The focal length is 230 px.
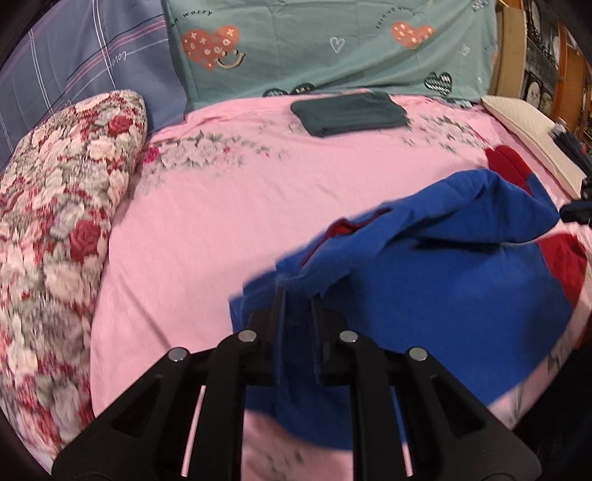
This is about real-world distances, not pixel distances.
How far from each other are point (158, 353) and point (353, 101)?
598 millimetres

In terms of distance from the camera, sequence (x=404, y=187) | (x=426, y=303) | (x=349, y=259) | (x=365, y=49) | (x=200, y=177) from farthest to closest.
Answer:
(x=365, y=49) → (x=200, y=177) → (x=404, y=187) → (x=426, y=303) → (x=349, y=259)

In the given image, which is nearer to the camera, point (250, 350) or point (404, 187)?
point (250, 350)

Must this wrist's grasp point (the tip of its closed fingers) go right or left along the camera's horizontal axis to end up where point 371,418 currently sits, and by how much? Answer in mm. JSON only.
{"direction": "right", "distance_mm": 20}

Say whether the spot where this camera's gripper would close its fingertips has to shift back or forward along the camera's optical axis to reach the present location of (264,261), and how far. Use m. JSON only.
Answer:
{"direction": "forward", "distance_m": 0.122}

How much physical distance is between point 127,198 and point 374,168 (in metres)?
0.463

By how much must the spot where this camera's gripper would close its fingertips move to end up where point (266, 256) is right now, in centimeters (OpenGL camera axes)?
(-3.3, 1.0, -12.6)

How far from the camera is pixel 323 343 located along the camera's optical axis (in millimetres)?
75

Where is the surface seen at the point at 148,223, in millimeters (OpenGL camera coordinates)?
(-233, 18, -304)

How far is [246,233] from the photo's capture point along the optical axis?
0.921 ft

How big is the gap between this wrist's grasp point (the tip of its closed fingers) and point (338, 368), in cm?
6.8

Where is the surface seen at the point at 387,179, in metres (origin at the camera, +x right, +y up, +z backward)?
(0.146, 0.088, -0.334)

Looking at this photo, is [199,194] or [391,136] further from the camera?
[391,136]

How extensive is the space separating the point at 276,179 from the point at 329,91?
38.9 cm

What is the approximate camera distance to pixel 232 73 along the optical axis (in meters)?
0.490

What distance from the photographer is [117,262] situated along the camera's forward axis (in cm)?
25.3

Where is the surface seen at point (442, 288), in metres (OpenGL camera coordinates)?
(0.145, -0.052, -0.188)

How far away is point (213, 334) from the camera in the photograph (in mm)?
200

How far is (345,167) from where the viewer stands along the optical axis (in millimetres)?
358

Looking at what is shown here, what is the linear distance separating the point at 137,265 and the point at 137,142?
1.053 ft

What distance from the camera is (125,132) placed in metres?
0.346

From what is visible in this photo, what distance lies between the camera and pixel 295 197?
1.045 feet

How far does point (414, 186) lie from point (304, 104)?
1.023 ft

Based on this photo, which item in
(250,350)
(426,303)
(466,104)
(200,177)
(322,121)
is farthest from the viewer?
(466,104)

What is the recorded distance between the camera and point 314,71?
52.0cm

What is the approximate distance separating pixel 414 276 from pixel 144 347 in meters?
0.291
